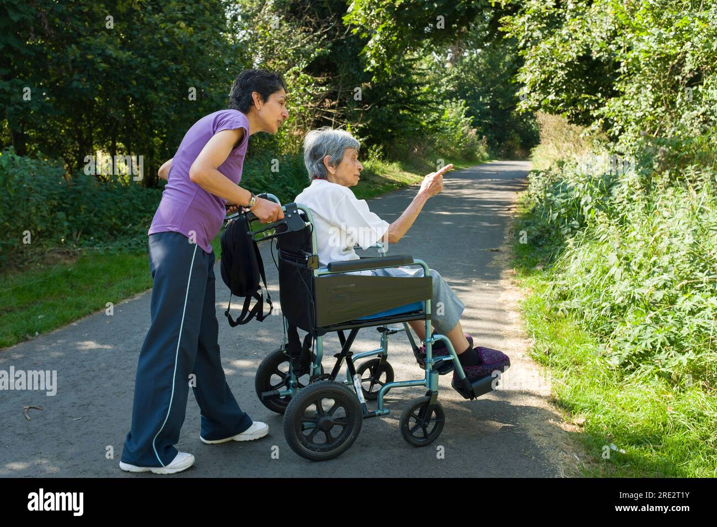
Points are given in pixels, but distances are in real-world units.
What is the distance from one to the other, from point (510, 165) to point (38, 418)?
35387mm

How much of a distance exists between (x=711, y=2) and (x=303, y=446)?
26.7 ft

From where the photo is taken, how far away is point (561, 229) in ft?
26.3

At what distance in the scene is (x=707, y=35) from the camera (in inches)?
328

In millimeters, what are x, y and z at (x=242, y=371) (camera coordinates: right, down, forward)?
(-855, 798, 4938)

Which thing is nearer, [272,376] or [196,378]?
[196,378]

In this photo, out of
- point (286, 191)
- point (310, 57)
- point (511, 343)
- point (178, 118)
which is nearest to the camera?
point (511, 343)

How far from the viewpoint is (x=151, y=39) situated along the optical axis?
35.2 ft

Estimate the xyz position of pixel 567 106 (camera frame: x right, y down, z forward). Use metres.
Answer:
(4.45, -3.35, 14.23)

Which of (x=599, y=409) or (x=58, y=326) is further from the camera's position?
(x=58, y=326)

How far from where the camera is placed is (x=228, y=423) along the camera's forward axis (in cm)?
374

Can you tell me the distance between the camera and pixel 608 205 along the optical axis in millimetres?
7281

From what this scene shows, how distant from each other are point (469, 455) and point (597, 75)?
38.5 ft

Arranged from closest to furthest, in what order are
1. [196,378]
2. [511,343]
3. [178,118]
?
[196,378]
[511,343]
[178,118]

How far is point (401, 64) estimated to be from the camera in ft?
67.0

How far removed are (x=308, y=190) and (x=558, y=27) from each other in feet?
37.0

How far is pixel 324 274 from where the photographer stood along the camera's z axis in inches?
137

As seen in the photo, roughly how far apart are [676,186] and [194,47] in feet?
25.5

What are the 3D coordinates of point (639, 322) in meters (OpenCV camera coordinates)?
(2.00, 0.42, 4.75)

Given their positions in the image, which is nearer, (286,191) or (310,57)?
(286,191)

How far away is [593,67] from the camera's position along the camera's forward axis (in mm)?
13461

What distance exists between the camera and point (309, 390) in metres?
3.44

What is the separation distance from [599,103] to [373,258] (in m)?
11.7
